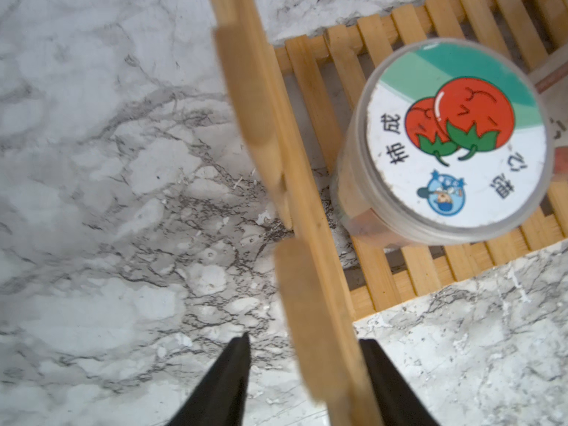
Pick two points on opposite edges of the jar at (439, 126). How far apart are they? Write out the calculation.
Real size ~ 8.0 cm
Edge pixels: (435, 38), (445, 244)
Apparent size = sqrt((445 - 435)**2 + (244 - 38)**2) = 206 px
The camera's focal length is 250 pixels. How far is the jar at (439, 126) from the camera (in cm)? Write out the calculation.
Distance from the camera = focal length * real size / apparent size = 250 * 8.0 / 206 = 9.7 cm
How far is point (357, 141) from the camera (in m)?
0.101
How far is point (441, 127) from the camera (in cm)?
9.9
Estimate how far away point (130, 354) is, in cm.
18.5
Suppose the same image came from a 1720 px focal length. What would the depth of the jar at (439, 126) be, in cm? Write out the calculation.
Distance from the camera = focal length * real size / apparent size = 1720 * 8.0 / 206 = 66.8 cm
